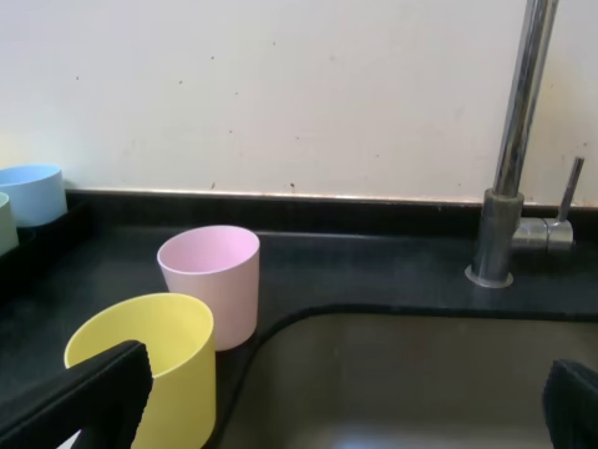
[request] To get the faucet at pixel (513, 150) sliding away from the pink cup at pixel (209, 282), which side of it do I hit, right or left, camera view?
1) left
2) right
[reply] 1) left
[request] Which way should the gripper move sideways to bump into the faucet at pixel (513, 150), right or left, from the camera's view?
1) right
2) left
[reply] 1) right
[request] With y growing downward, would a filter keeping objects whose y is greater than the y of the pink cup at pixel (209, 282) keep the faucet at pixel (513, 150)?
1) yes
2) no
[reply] 2) no
